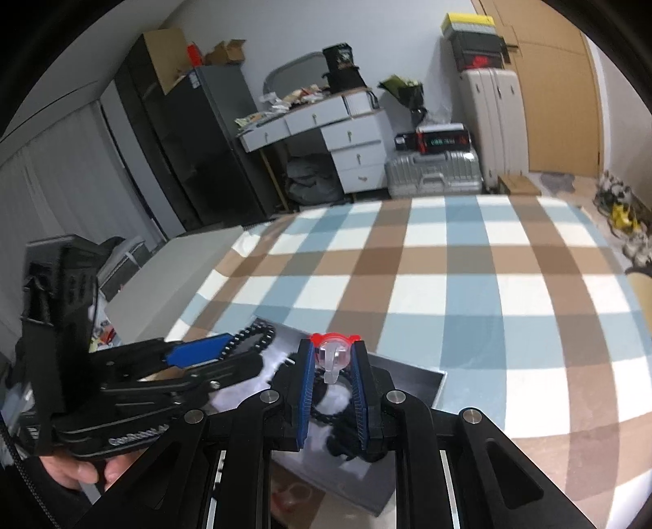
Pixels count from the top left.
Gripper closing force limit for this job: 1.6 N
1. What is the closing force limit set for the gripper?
The closing force limit is 1.6 N.
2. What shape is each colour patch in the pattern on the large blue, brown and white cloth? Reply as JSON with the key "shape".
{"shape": "rectangular"}
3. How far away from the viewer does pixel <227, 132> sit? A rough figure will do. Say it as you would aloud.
One thousand four hundred fifty-four millimetres.
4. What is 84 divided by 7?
84 divided by 7 is 12.
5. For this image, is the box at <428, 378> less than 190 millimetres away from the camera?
Yep.
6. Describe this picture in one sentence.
A black gripper reaches over a grey open box holding a small clear item with a red top and some dark items, on a blue, brown and white checked surface, with a white desk, suitcases and a door in the background of the room.
